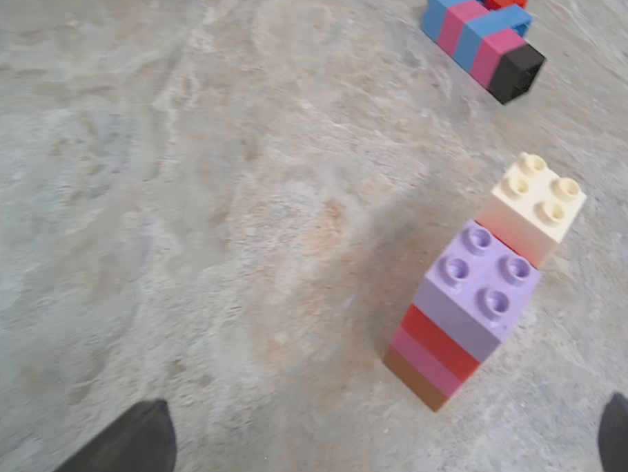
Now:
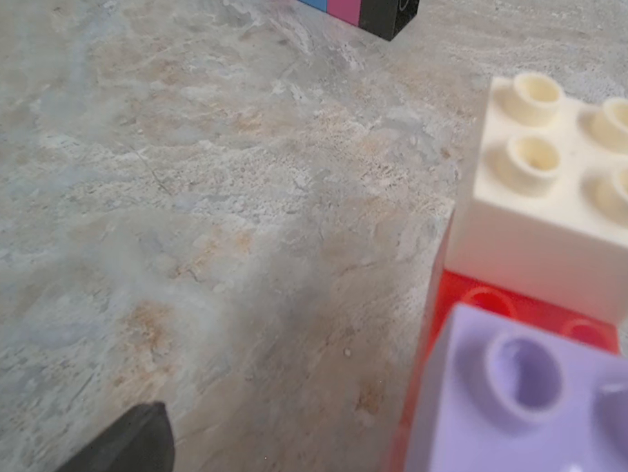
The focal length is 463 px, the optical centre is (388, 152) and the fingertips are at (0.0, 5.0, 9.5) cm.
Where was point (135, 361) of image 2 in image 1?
[326, 222]
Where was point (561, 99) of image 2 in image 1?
[542, 171]
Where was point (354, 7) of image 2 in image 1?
[486, 77]
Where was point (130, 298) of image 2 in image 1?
[328, 194]
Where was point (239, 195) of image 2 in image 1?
[388, 166]
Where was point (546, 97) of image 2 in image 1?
[538, 168]
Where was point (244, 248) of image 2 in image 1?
[384, 193]
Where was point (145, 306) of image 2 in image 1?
[334, 200]
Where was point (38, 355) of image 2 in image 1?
[288, 202]
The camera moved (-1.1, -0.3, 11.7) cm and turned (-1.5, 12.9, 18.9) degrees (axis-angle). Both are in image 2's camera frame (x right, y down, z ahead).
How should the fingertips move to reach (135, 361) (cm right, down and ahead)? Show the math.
Same point in image 1: (326, 222)
Lens distortion: small
Corrected for the turn = (326, 222) rotated by (1.5, -12.9, -18.9) degrees = (243, 248)
Parallax in y = 248 − 361 = -113 px
Pixels from centre = 248 − 152 = 96 px
Depth = (focal length × move down − pixels from centre × move ahead) / parallax = (463 × (-0.3) − 96 × 11.7) / (-113) = (-138.9 − 1123.2) / (-113) = -1262.1 / (-113) = 11.2 cm
Right of the camera ≈ -6.1 cm
Down from the camera ≈ 4.7 cm
From the fingertips = (right, down, depth) − fingertips = (-6.1, 4.7, 11.2) − (0.0, 5.0, 9.5) = (-6.1, -0.3, 1.7) cm
Between the fingers? no
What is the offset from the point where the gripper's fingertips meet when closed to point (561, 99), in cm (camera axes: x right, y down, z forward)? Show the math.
Same point in image 1: (542, 171)
Lens distortion: small
Corrected for the turn = (542, 171) rotated by (1.5, -12.9, -18.9) degrees = (430, 126)
Parallax in x = 430 − 561 = -131 px
Pixels from centre = 430 − 388 = 42 px
Depth = (focal length × move right − pixels from centre × move ahead) / parallax = (463 × (-1.1) − 42 × 11.7) / (-131) = (-509.3 − 491.4) / (-131) = -1000.7 / (-131) = 7.6 cm
Right of the camera = (x − centre x) × depth / focal length = (561 − 388) × 7.6 / 463 = 2.8 cm
Down from the camera = (y − centre y) × depth / focal length = (99 − 152) × 7.6 / 463 = -0.9 cm
From the fingertips = (right, down, depth) − fingertips = (2.8, -0.9, 7.6) − (0.0, 5.0, 9.5) = (2.8, -5.9, -1.9) cm
Between the fingers? no
